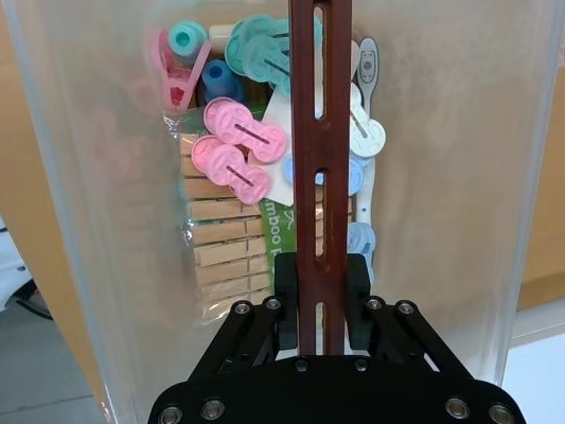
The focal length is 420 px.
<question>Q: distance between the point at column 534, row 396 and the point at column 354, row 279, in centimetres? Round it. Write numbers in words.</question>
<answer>thirty-five centimetres</answer>
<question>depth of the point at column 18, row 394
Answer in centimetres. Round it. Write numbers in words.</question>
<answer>ninety-five centimetres</answer>
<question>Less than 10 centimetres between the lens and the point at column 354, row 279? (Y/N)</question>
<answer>N</answer>
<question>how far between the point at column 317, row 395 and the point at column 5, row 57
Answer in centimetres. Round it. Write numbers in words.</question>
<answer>thirty-one centimetres</answer>
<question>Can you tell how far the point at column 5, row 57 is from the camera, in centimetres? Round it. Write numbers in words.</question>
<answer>twenty-nine centimetres</answer>
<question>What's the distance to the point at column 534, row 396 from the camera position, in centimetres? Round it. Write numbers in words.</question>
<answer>thirty-eight centimetres</answer>
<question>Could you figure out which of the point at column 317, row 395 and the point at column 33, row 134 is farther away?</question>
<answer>the point at column 33, row 134</answer>
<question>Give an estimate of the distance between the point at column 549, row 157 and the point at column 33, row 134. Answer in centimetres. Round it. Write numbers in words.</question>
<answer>forty-one centimetres</answer>
